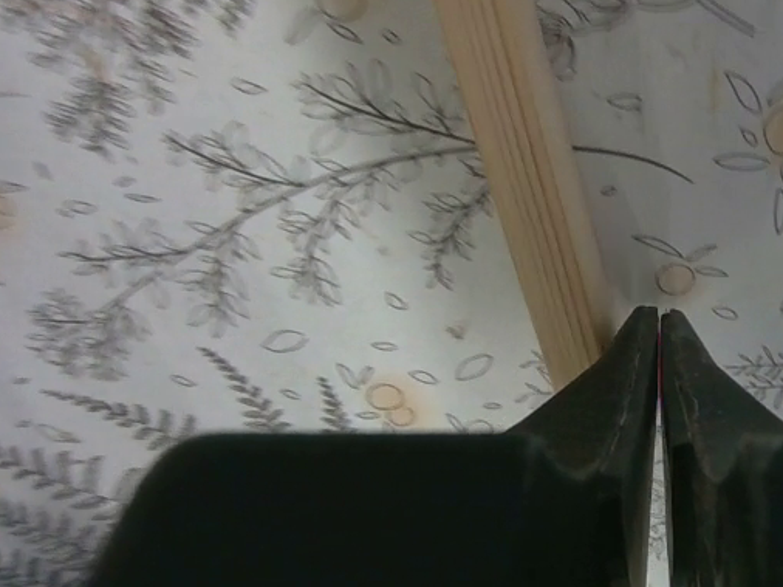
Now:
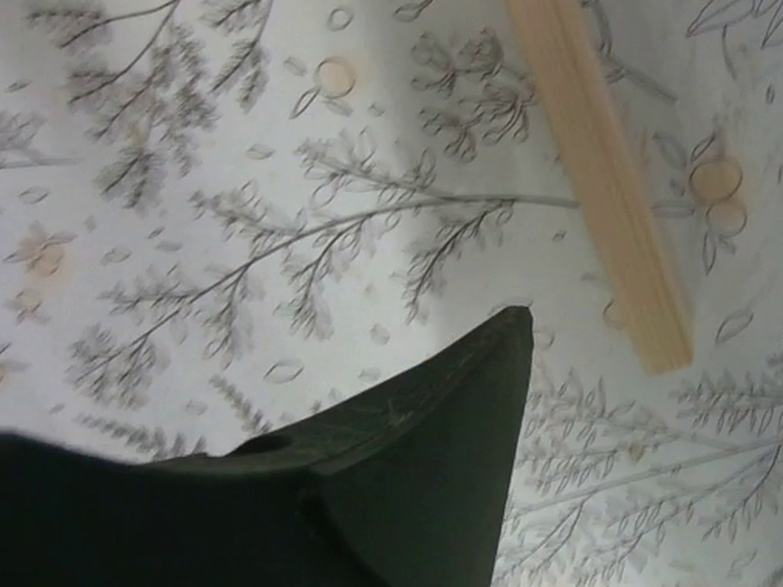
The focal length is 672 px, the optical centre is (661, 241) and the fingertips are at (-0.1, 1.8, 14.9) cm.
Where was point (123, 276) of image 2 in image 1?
[88, 231]
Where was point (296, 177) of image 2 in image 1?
[294, 116]
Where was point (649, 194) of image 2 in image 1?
[716, 144]
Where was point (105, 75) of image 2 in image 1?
out of view
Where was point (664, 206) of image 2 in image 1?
[733, 158]
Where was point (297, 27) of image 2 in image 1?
out of view
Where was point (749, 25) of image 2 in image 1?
out of view
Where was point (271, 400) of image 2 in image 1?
[270, 373]
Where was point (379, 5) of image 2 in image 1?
out of view
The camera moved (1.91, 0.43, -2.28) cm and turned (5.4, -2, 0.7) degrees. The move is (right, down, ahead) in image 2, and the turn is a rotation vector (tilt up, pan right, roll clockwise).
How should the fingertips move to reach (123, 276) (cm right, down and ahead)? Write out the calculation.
Same point in image 1: (88, 231)
Lens distortion: small
Without the rotation = (88, 231) rotated by (-5.4, 2, -0.7) degrees = (126, 301)
Parallax in y = 301 - 276 = 25 px
Pixels from centre = 301 - 241 = 60 px
Depth = (focal length * move down - pixels from centre * move ahead) / parallax = (672 * 0.43 - 60 * (-2.28)) / 25 = (288.96 - (-136.8)) / 25 = 425.76 / 25 = 17.0 cm
Right of the camera ≈ -13.8 cm
Down from the camera ≈ 0.9 cm
From the fingertips = (right, down, depth) - fingertips = (-13.8, 0.9, 17.0) - (-0.1, 1.8, 14.9) = (-13.7, -0.9, 2.1) cm
Is that point where the fingertips would close? no
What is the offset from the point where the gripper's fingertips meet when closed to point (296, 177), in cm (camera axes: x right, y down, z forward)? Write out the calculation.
Same point in image 1: (294, 116)
Lens distortion: small
Without the rotation = (294, 116) rotated by (-5.4, 2, -0.7) degrees = (327, 186)
Parallax in x = 327 - 296 = 31 px
Pixels from centre = 327 - 661 = -334 px
Depth = (focal length * move right - pixels from centre * move ahead) / parallax = (672 * 1.91 - (-334) * (-2.28)) / 31 = (1283.52 - 761.52) / 31 = 522 / 31 = 16.8 cm
Right of the camera = (x - centre x) * depth / focal length = (296 - 661) * 16.8 / 672 = -9.1 cm
Down from the camera = (y - centre y) * depth / focal length = (177 - 241) * 16.8 / 672 = -1.6 cm
From the fingertips = (right, down, depth) - fingertips = (-9.1, -1.6, 16.8) - (-0.1, 1.8, 14.9) = (-9.0, -3.4, 1.9) cm
Is that point where the fingertips would close? no
